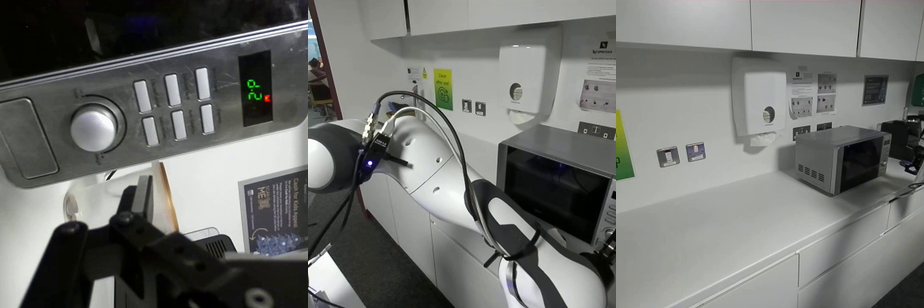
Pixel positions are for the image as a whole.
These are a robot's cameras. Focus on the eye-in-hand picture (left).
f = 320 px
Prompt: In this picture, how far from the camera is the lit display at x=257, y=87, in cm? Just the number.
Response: 24

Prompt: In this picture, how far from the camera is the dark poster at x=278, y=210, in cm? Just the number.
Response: 95

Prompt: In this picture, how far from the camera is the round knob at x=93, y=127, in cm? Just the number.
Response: 22

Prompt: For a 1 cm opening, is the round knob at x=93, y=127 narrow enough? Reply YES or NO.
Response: NO

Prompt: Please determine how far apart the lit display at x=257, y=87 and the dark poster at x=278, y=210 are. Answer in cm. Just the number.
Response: 79

